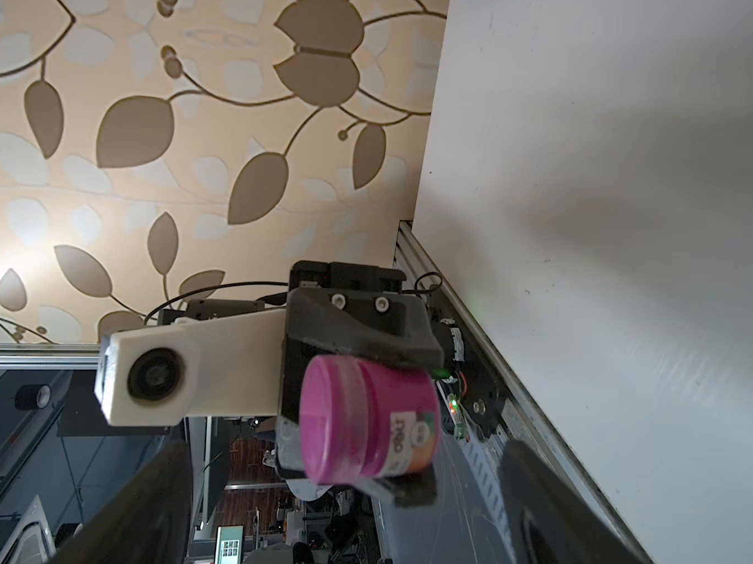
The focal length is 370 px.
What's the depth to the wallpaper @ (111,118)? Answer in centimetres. Approx. 59.4 cm
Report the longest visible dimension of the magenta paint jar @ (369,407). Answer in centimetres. Approx. 4.0 cm
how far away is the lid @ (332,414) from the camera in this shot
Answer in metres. Approx. 0.099 m
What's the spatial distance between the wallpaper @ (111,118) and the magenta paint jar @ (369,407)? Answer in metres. Approx. 0.664 m
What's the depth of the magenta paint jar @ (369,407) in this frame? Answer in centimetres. Approx. 10.1 cm
